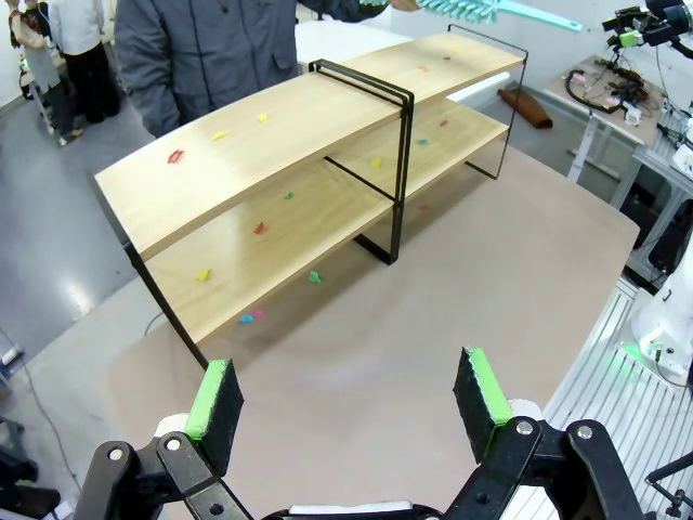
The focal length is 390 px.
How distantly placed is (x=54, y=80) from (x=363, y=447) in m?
3.64

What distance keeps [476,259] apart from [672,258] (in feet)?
5.47

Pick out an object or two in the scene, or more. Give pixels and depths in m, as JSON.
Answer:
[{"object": "shelves", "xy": [292, 125], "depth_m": 0.493}]

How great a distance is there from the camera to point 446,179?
0.95 m

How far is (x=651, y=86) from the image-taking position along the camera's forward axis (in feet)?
6.01

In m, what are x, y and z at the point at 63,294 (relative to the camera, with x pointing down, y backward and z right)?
(0.150, -1.695, -1.493)

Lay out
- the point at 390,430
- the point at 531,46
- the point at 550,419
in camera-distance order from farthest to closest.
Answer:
the point at 531,46 → the point at 550,419 → the point at 390,430

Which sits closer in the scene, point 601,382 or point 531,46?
point 601,382

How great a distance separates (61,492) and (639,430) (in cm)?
189.9

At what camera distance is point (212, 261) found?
0.58 metres

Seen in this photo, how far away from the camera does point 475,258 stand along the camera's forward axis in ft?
2.59

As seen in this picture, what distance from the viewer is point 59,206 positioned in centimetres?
215.0

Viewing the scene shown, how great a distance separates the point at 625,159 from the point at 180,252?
3374mm

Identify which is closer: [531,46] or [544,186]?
[544,186]

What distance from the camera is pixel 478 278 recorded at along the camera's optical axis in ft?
2.48

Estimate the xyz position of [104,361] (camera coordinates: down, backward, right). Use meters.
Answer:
(0.415, -1.451, -1.051)

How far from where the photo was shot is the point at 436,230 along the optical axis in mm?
840

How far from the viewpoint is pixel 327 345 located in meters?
0.67
